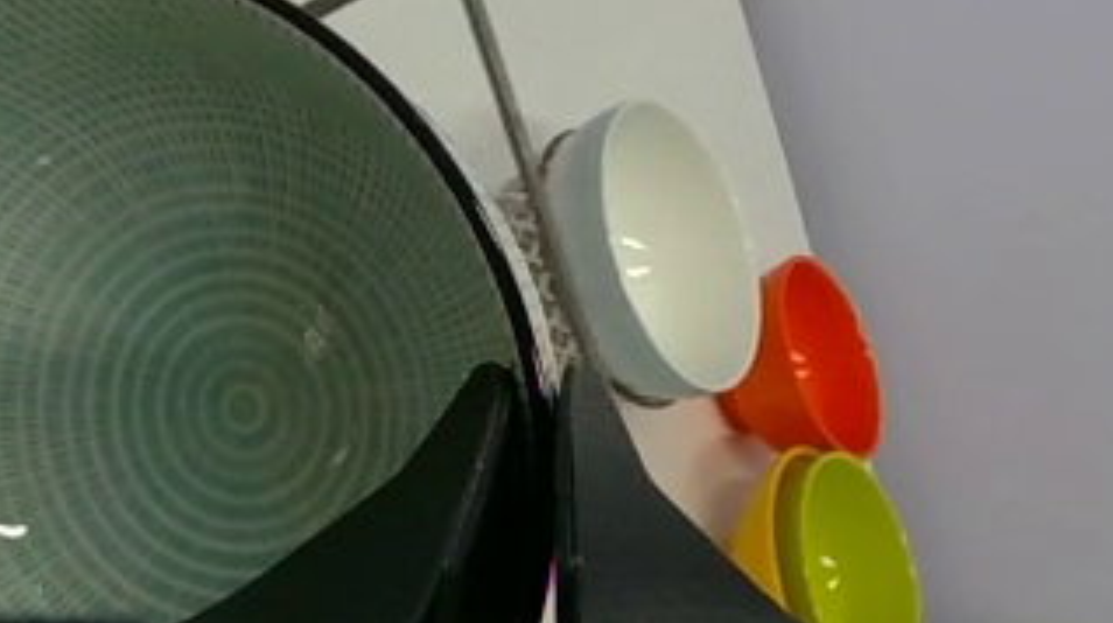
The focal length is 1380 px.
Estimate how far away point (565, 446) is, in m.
0.116
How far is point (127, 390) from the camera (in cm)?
18.0
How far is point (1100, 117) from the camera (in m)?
0.847
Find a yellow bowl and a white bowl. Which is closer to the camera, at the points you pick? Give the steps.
Yellow bowl: pixel (845, 544), depth ≈ 68.7 cm
White bowl: pixel (656, 246), depth ≈ 57.4 cm
Compare the depths: 57.4 < 68.7
Closer to the camera: white bowl
